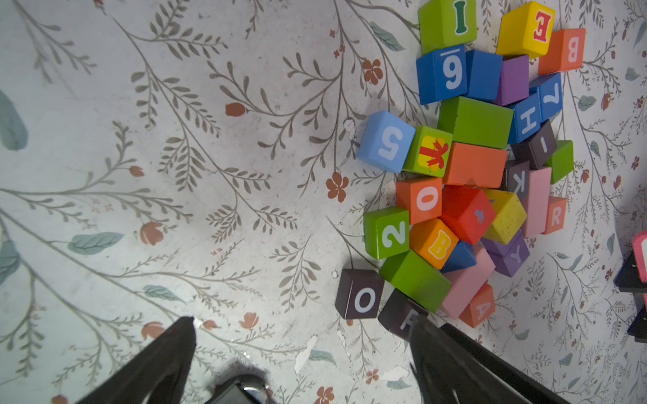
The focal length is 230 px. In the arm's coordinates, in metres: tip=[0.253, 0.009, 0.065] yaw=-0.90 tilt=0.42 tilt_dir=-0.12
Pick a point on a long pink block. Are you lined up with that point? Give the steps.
Long pink block: at (468, 279)
Where the gripper would land: (280, 263)
Offset right in the picture ≈ 0.162 m
Offset up in the picture ≈ -0.033 m
Picture right, in the arm's axes = (cos(yaw), sin(yaw)) = (cos(-0.90), sin(-0.90)) = (0.622, -0.783)
Picture up, in the arm's axes = (-sin(yaw), cos(yaw)) = (0.783, 0.622)
Move = offset right × picture right + offset up × picture up = 0.162 × (0.622, -0.783) + (-0.033) × (0.783, 0.622) = (0.075, -0.147) m
New position = tip + move = (0.253, 0.009) + (0.075, -0.147) = (0.328, -0.138) m
Length of the move = √(0.075² + (-0.147)²) = 0.165 m
Lined up (within 0.02 m)? 0.165 ≥ 0.02, so no
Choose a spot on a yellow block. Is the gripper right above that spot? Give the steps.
Yellow block: at (526, 24)
Where the gripper would land: (280, 263)
Offset right in the picture ≈ 0.182 m
Offset up in the picture ≈ 0.153 m
Picture right, in the arm's axes = (cos(yaw), sin(yaw)) = (cos(-0.90), sin(-0.90)) = (0.622, -0.783)
Picture up, in the arm's axes = (-sin(yaw), cos(yaw)) = (0.783, 0.622)
Move = offset right × picture right + offset up × picture up = 0.182 × (0.622, -0.783) + 0.153 × (0.783, 0.622) = (0.233, -0.047) m
New position = tip + move = (0.253, 0.009) + (0.233, -0.047) = (0.486, -0.038) m
Length of the move = √(0.233² + (-0.047)²) = 0.238 m
Lined up (within 0.02 m)? 0.238 ≥ 0.02, so no
